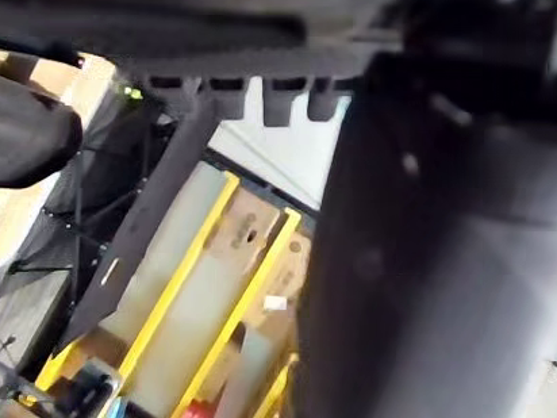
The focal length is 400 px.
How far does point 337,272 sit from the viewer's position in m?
0.06

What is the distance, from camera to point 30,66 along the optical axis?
0.43 metres

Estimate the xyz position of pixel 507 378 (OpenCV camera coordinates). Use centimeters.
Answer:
(2.9, 2.2, 5.6)

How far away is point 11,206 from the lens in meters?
0.54

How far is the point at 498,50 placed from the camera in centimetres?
5.1

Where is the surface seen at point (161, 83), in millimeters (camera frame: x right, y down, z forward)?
(-29, -31, 95)

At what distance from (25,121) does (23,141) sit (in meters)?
0.03

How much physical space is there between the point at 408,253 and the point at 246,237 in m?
2.17

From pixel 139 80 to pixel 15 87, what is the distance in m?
0.40

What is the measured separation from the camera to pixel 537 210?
0.05 metres

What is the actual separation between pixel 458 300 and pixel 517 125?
21mm

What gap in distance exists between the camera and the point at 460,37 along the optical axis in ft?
0.17

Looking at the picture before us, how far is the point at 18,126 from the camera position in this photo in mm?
426

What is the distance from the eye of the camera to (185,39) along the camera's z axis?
2.21 inches

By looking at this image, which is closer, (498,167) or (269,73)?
(498,167)

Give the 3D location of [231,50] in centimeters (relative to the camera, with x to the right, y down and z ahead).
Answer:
(-0.7, -2.4, 6.0)

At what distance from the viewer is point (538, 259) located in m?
0.05

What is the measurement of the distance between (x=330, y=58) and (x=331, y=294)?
36 millimetres

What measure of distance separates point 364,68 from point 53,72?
0.52 m

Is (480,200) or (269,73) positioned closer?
(480,200)

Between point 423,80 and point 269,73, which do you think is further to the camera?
point 269,73
